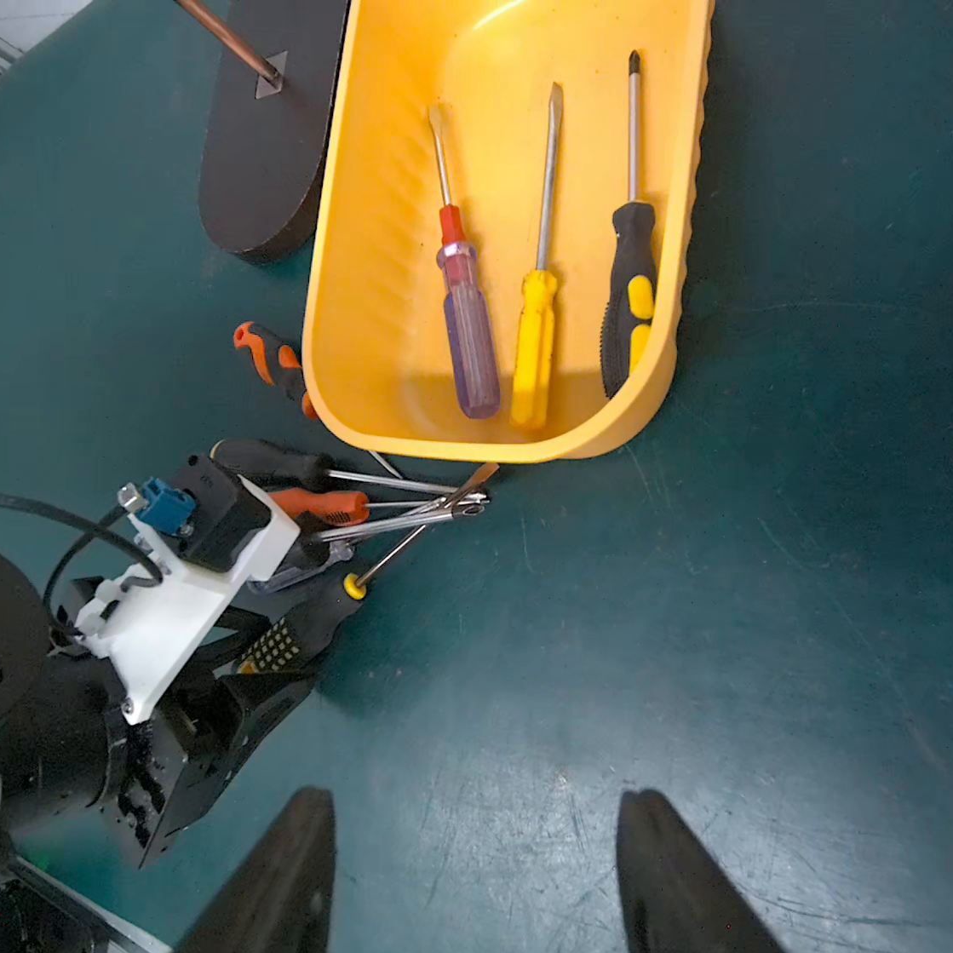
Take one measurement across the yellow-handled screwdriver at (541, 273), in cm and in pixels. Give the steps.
Real span: about 16.3 cm
Opposite edges: (527, 427), (560, 88)
Span in pixels = sqrt((560 - 527)^2 + (427 - 88)^2) = 341 px
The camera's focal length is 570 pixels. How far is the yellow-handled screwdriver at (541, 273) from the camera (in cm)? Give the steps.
Depth = focal length * real span / span in pixels = 570 * 16.3 / 341 = 27.2 cm
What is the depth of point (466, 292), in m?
0.281
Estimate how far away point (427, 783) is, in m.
0.282
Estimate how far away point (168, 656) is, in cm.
22.3
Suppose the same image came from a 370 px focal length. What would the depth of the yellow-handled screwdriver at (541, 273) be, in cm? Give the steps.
Depth = focal length * real span / span in pixels = 370 * 16.3 / 341 = 17.7 cm
